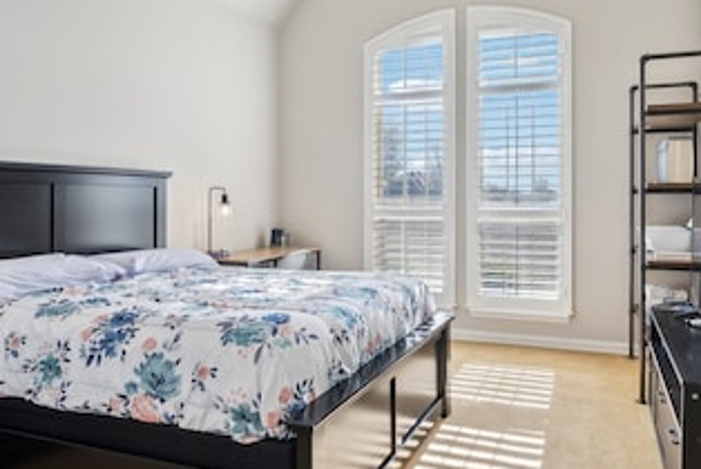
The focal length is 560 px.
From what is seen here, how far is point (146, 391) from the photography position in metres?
2.08

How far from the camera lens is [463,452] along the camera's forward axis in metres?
2.77

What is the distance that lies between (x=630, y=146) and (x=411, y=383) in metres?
2.40

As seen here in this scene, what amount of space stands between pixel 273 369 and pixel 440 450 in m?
1.31

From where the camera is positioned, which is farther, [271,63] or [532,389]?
[271,63]

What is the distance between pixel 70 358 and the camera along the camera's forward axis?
225 cm

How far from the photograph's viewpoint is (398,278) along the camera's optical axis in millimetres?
3118

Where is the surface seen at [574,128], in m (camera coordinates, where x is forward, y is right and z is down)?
(4.18, 1.80, -0.85)

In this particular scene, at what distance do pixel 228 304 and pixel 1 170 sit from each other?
175 centimetres

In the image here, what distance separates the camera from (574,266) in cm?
428

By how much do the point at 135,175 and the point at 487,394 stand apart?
275 cm

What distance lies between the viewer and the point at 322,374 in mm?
2016

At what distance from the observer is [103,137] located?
3922mm

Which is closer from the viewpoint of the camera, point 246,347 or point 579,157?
point 246,347

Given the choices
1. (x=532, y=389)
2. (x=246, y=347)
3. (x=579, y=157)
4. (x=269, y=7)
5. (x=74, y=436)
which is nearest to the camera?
(x=246, y=347)

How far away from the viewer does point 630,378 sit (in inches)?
143

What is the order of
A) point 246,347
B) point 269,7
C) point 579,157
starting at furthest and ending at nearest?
point 269,7
point 579,157
point 246,347

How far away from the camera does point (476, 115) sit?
179 inches

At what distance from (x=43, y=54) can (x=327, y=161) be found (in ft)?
7.90

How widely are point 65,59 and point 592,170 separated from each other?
12.2 ft

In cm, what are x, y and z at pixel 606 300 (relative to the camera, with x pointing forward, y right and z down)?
(420, 202, 51)

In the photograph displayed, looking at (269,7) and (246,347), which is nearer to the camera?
(246,347)

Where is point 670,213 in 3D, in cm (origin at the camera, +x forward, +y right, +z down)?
(395, 244, -16)
